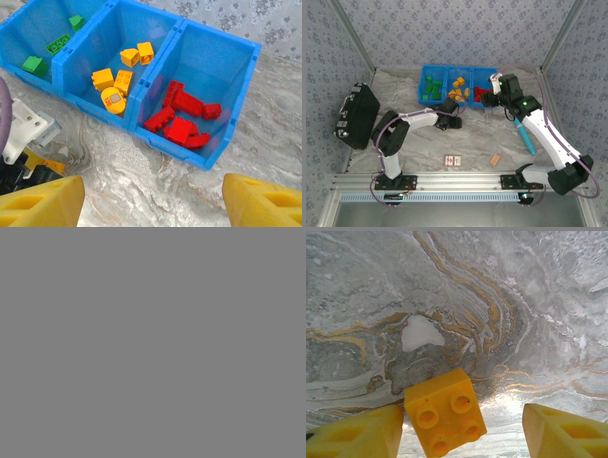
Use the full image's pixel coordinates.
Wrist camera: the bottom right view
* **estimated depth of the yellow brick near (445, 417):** 8.4 centimeters
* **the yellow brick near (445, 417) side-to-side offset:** 0.7 centimeters to the left
